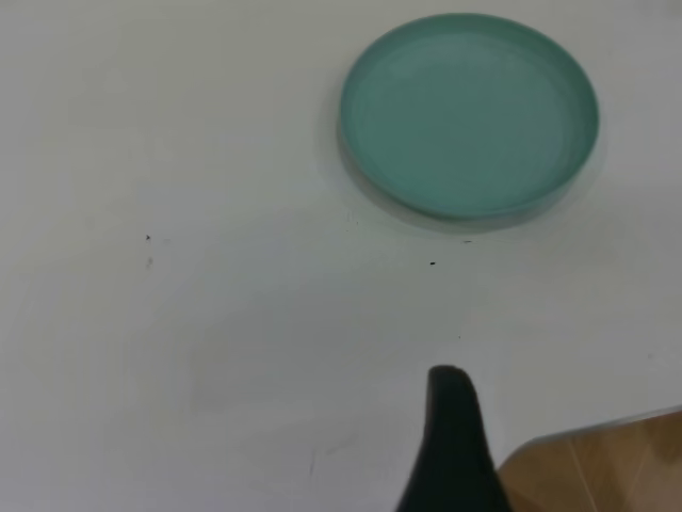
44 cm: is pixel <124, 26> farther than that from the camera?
yes

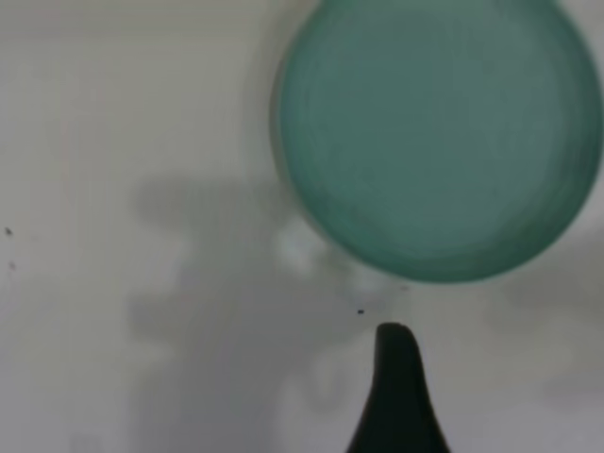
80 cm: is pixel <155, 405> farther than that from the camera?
no

